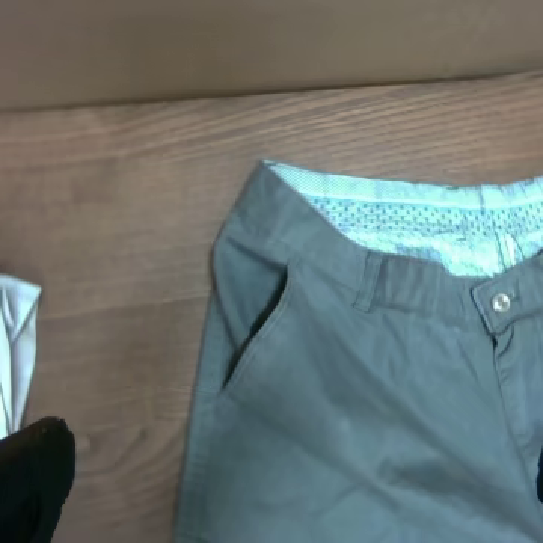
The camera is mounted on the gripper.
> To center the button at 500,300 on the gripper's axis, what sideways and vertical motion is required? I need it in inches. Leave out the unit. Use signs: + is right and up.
+6.2, -5.0
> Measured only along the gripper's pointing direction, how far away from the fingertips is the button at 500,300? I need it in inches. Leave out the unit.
11.1
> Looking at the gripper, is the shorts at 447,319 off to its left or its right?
right
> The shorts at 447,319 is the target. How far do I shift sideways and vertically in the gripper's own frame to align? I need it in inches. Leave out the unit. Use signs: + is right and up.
+4.4, -5.3
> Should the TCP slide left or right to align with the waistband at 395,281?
right
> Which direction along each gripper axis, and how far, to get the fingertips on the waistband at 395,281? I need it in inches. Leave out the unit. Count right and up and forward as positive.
+2.7, -4.3, +11.1
